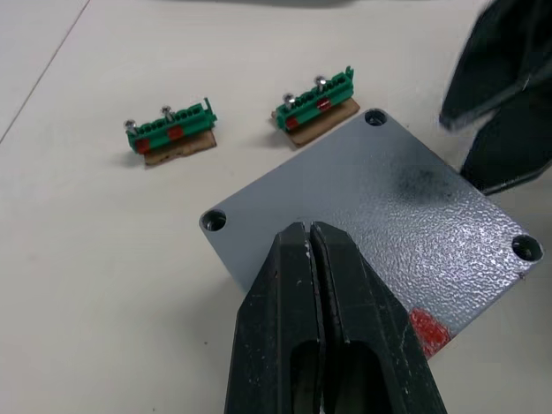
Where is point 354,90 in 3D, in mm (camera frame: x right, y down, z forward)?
(44, -66, 197)

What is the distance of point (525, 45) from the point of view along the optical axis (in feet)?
0.314

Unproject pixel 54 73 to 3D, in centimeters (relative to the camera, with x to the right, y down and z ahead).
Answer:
(-14.4, -8.6, 22.2)

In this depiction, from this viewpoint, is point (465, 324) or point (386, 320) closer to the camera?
point (386, 320)

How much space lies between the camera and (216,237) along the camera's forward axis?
4.44 inches

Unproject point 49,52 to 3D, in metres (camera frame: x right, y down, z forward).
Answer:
(-0.153, -0.104, 0.232)

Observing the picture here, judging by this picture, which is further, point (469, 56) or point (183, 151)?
point (183, 151)

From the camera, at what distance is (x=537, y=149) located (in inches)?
4.05

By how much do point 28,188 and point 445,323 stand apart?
0.201 meters

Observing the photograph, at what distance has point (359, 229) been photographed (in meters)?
0.107

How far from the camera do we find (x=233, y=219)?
116 millimetres

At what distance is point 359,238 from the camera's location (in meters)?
0.106

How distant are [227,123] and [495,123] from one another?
0.131 m

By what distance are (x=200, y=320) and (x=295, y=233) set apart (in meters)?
0.066

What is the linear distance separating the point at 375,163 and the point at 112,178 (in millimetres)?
136

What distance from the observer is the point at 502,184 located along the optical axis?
11.1 centimetres

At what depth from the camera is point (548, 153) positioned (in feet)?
0.334

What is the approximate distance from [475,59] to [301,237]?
0.076 meters

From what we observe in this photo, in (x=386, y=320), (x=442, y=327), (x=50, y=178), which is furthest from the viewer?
(x=50, y=178)

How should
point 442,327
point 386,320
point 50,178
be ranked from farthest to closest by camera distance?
point 50,178, point 442,327, point 386,320

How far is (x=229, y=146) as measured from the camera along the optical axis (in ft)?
0.612

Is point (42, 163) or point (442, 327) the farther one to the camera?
point (42, 163)
